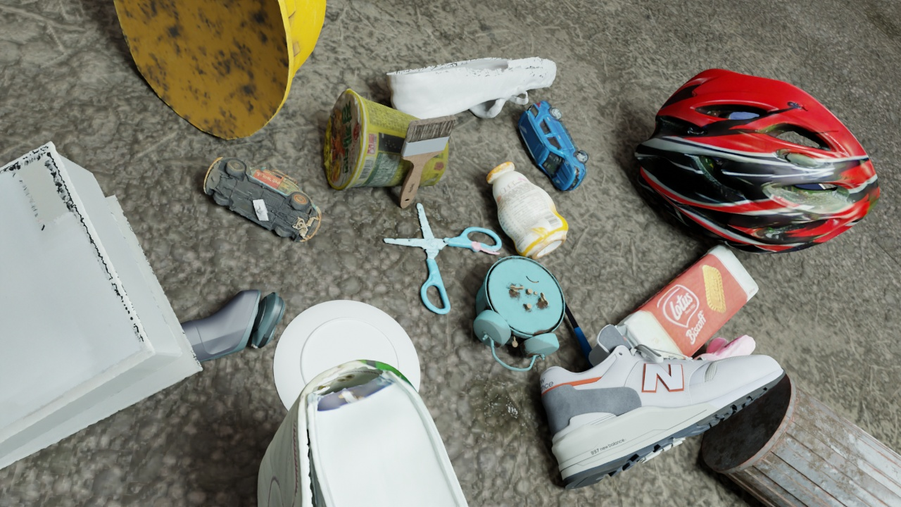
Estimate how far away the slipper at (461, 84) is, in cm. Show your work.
Edge pixels: (387, 84), (553, 81)
Real size parallel to the image plane ≈ 20.1 cm
Apparent size = √((553 - 387)² + (84 - 81)²) = 166 px
Focal length ≈ 650 px
Depth = focal length · real size / apparent size = 650 · 20.1 / 166 = 78.7 cm
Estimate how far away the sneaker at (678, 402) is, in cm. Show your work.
Edge pixels: (552, 449), (783, 370)
Real size parallel to the image plane ≈ 23.7 cm
Apparent size = √((783 - 552)² + (449 - 370)²) = 244 px
Depth = focal length · real size / apparent size = 650 · 23.7 / 244 = 63.1 cm
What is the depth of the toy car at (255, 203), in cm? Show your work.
Edge pixels: (208, 168), (320, 225)
Real size parallel to the image plane ≈ 11.9 cm
Apparent size = √((320 - 208)² + (225 - 168)²) = 126 px
Depth = focal length · real size / apparent size = 650 · 11.9 / 126 = 61.4 cm
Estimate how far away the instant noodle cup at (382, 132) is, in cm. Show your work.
Edge pixels: (322, 150), (449, 150)
Real size parallel to the image plane ≈ 13.2 cm
Apparent size = 449 - 322 = 127 px
Depth = focal length · real size / apparent size = 650 · 13.2 / 127 = 67.6 cm
